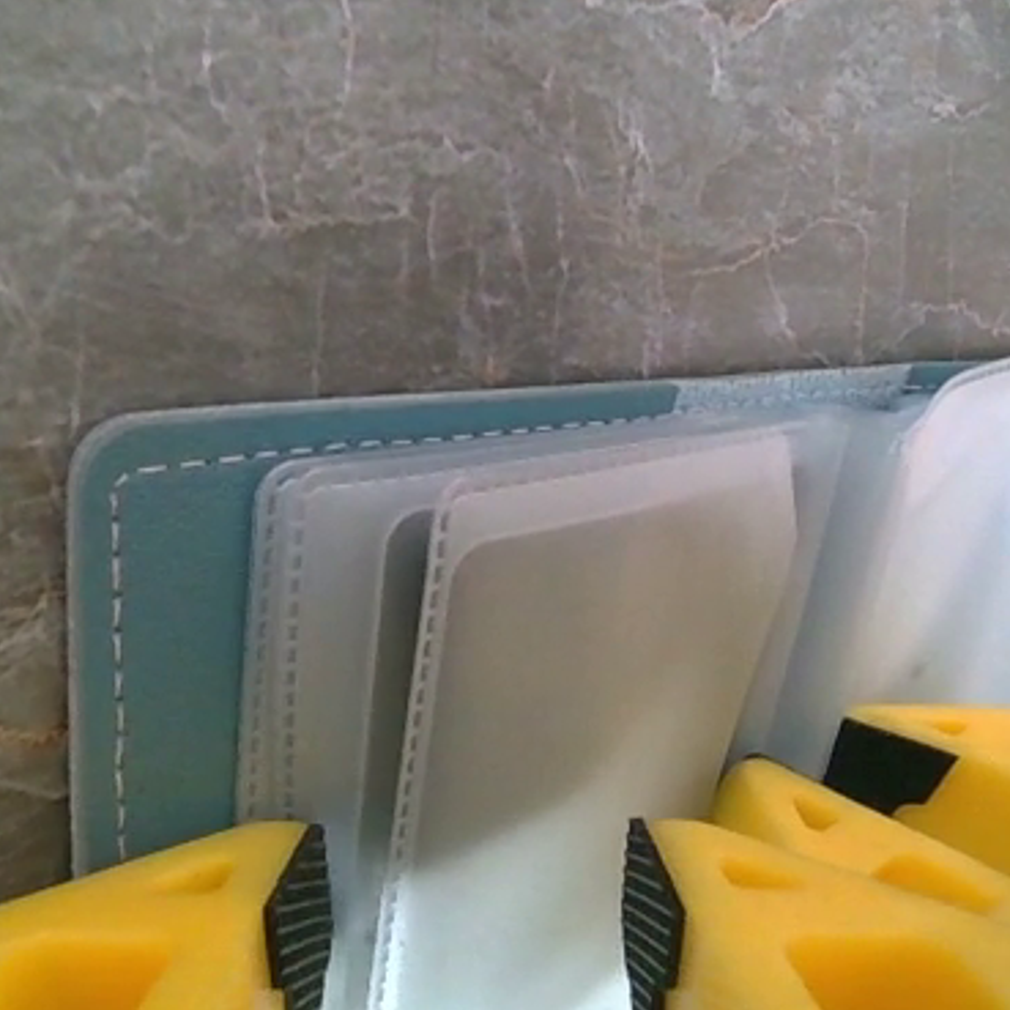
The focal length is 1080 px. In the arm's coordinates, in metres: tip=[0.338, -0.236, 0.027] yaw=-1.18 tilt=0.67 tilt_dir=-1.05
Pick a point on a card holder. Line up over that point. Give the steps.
Card holder: pixel (160, 633)
Spot straight below the gripper: (438, 837)
Offset right in the picture ~ -0.021 m
Offset up in the picture ~ 0.026 m
Picture right, in the arm's axes = (cos(yaw), sin(yaw)) = (cos(-1.18), sin(-1.18)) = (0.381, -0.925)
Picture up, in the arm's axes = (-sin(yaw), cos(yaw)) = (0.925, 0.381)
Move = offset right * picture right + offset up * picture up = -0.021 * (0.381, -0.925) + 0.026 * (0.925, 0.381) = (0.016, 0.029) m
Target = tip + move = (0.338, -0.236) + (0.016, 0.029) = (0.354, -0.207) m
Length of the move = sqrt(0.016**2 + 0.029**2) = 0.033 m
Lined up to begin with (within 0.02 m)? 0.033 >= 0.02, so no
